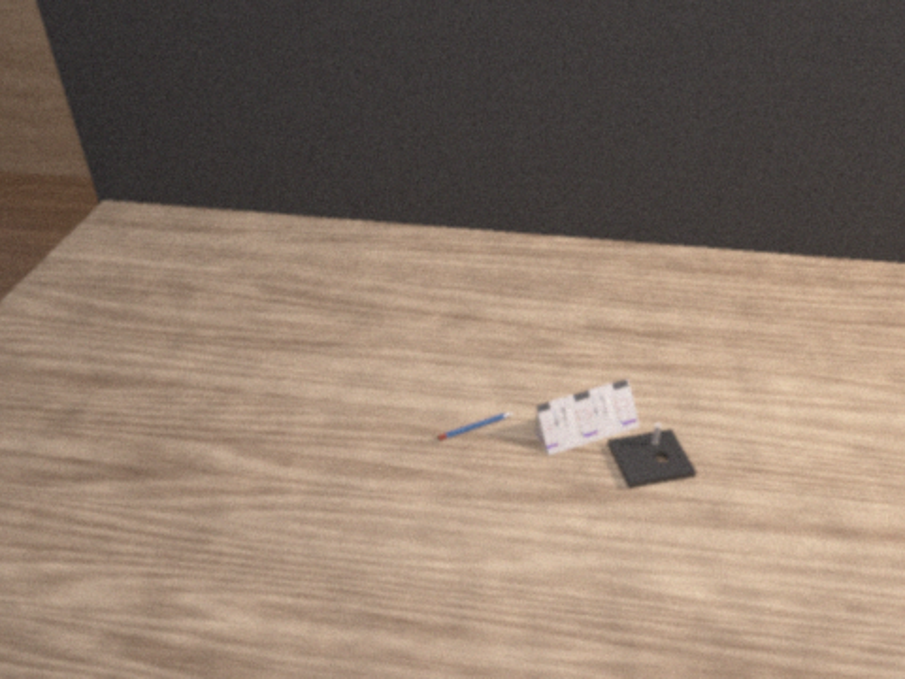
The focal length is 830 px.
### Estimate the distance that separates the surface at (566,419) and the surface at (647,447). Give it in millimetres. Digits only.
109

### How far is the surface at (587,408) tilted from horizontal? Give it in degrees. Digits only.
51

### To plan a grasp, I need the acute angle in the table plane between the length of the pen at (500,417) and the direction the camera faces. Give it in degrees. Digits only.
66

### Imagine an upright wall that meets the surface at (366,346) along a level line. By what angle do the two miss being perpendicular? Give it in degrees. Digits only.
0

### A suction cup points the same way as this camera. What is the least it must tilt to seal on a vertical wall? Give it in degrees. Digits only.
38

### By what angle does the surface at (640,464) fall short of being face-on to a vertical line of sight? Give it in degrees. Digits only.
0

